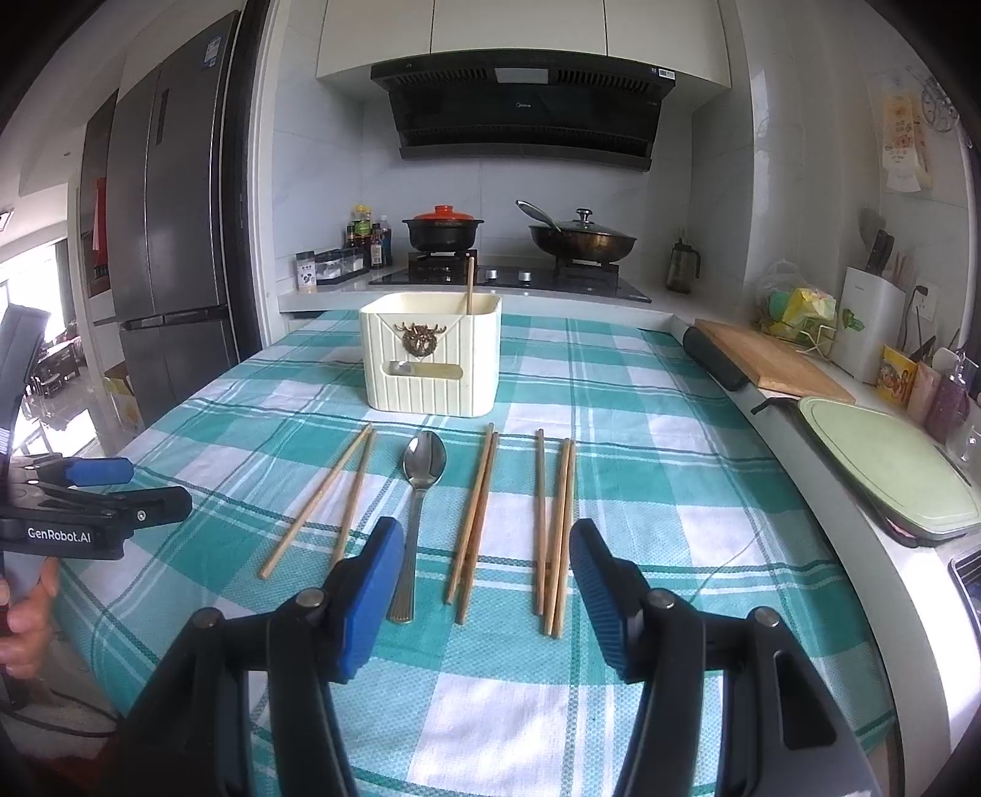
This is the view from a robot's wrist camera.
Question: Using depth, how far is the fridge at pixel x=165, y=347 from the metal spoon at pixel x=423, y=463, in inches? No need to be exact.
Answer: That's roughly 52 inches.

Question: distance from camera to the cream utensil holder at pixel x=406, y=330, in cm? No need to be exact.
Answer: Maybe 40 centimetres.

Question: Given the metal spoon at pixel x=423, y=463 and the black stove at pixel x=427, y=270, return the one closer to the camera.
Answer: The metal spoon sits closer.

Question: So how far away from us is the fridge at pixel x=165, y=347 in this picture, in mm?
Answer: About 993 millimetres from the camera.

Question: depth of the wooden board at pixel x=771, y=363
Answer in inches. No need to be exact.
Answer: That's 18 inches.

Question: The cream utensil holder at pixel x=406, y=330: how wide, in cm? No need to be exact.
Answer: Roughly 16 centimetres.

